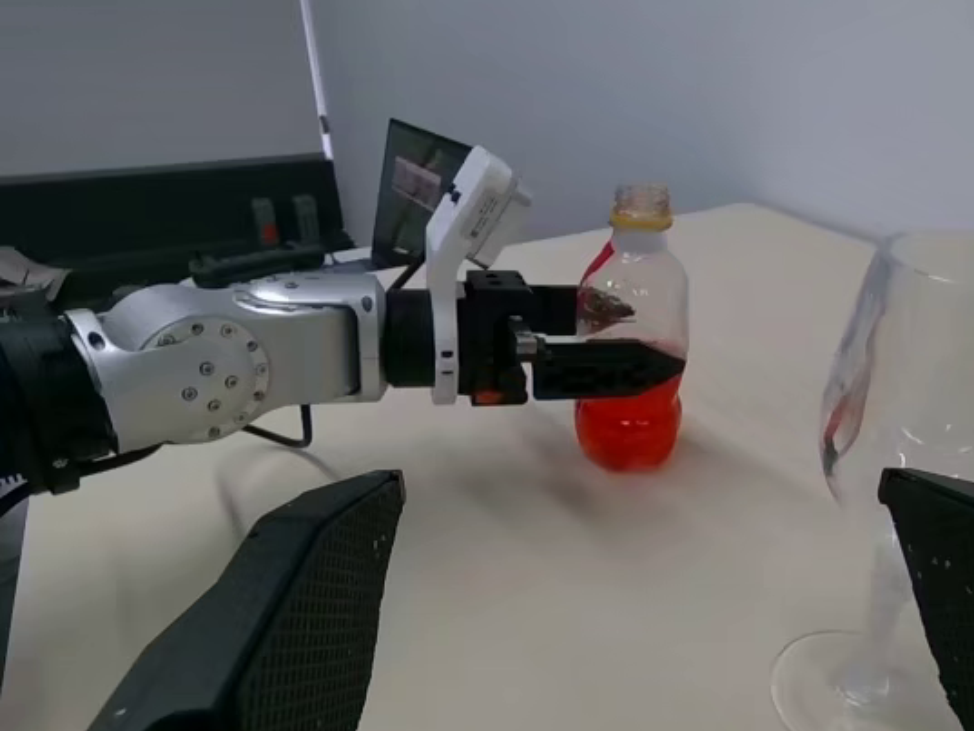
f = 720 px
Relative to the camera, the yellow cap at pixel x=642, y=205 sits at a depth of 36.0 centimeters.
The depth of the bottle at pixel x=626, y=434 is 40.5 centimeters.
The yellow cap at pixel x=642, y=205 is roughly 2.9 centimeters across.
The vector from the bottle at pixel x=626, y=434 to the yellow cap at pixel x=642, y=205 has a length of 12.4 centimeters.
